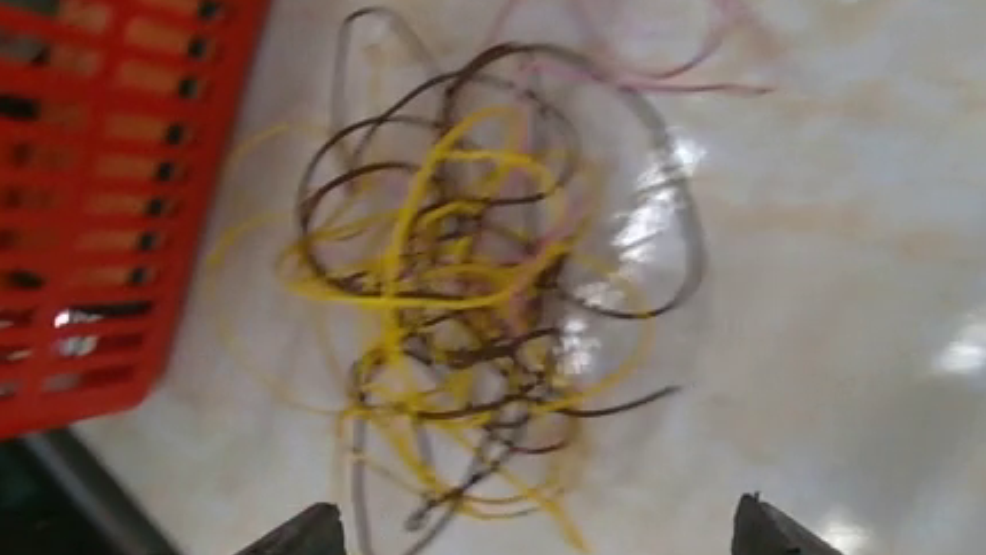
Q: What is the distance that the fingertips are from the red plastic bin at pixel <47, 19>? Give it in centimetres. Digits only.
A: 24.3
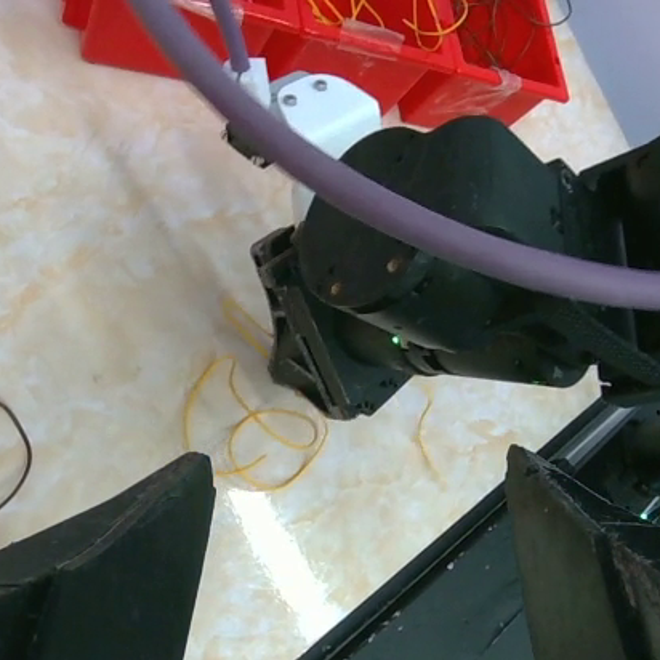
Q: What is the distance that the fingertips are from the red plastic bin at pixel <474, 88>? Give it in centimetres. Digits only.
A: 40.1
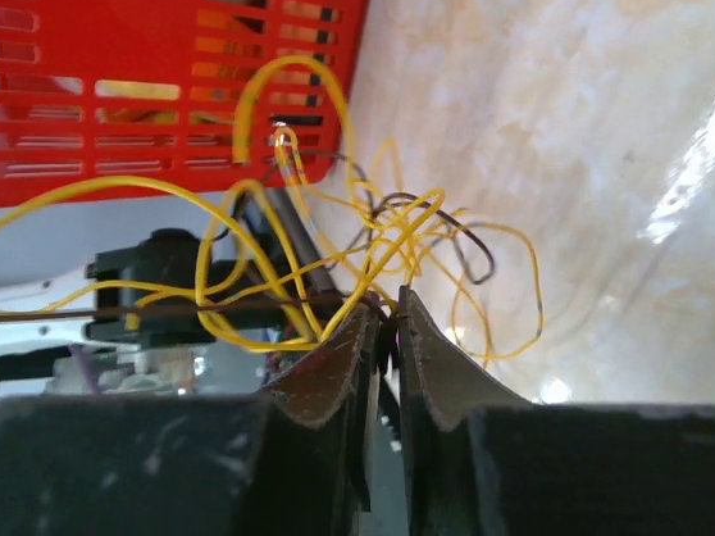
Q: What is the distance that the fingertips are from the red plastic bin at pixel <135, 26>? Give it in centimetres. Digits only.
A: 23.0
